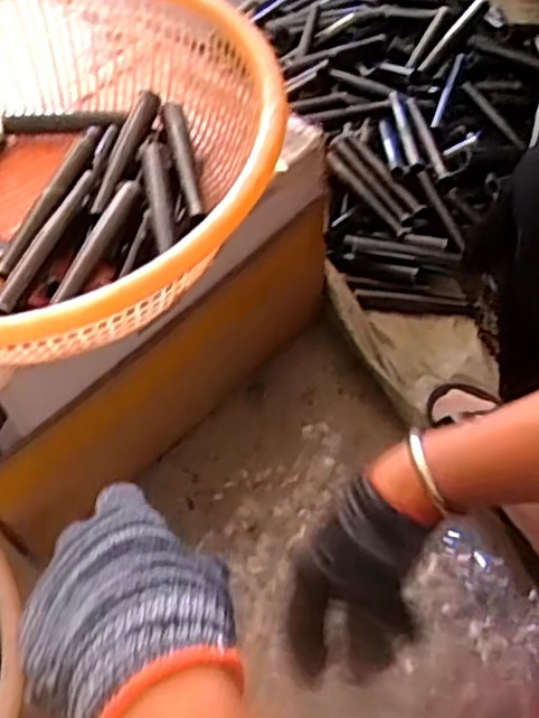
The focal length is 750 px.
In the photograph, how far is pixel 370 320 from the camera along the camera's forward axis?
934 mm

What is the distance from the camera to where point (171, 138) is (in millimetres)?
652

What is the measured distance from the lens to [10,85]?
702mm

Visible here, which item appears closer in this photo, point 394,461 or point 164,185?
point 394,461

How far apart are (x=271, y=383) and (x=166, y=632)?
2.101 feet

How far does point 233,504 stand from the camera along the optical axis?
0.809 meters

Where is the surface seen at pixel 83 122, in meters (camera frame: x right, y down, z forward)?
(-0.179, -0.227, 0.699)

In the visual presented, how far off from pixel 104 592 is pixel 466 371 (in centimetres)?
68.0

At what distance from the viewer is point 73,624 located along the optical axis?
0.269 metres

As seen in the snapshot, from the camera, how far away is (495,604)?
74.6 centimetres

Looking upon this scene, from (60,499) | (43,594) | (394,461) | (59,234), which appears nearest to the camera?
(43,594)

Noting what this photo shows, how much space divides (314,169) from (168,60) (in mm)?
175

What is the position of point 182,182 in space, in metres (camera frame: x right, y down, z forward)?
(-0.074, -0.148, 0.624)

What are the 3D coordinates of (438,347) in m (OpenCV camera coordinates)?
(0.198, -0.014, 0.913)

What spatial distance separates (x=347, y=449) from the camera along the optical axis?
90.2 centimetres

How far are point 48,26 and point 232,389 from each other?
0.430 meters

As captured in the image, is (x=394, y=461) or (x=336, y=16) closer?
(x=394, y=461)

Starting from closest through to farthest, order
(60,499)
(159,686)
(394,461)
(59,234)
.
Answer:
(159,686)
(394,461)
(59,234)
(60,499)

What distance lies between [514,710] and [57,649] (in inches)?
21.49

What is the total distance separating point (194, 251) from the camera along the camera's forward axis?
1.605 feet

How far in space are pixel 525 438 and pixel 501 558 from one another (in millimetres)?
377

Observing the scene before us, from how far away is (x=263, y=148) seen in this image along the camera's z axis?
20.59 inches

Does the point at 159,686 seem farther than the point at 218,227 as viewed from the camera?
No
